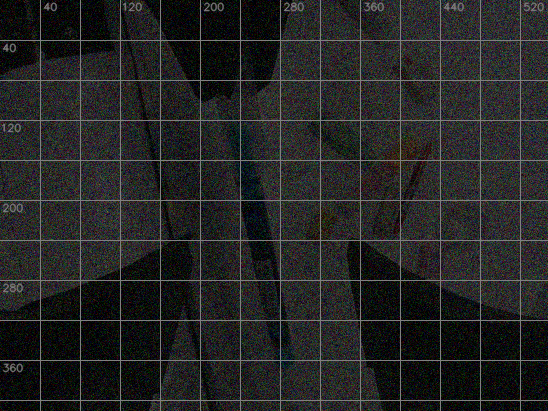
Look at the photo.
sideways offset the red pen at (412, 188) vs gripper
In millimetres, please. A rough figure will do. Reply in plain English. Laterally, the red pen at (412, 188) lies away from the gripper tips by 155 mm right.
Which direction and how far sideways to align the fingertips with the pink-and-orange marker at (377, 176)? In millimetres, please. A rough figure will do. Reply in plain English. The left-right offset of the pink-and-orange marker at (377, 176) with respect to the end effector is 111 mm right.
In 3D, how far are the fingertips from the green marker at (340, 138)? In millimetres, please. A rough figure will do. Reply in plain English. The gap from the gripper tips to the green marker at (340, 138) is around 252 mm.
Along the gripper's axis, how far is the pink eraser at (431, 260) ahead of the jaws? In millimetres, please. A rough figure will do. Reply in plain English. Counting only the direction the gripper points, the pink eraser at (431, 260) is ahead of the jaw tips by 114 mm.
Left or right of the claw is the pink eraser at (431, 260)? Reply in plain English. To reach the pink eraser at (431, 260), the hand has to go right.
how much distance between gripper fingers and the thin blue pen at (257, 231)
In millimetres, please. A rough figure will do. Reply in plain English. Measured from the fingertips, the thin blue pen at (257, 231) is 23 mm away.
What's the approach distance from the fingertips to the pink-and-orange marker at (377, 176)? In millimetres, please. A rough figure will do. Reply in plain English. Moving straight along its axis, the tool tip reaches the level of the pink-and-orange marker at (377, 176) after 184 mm.
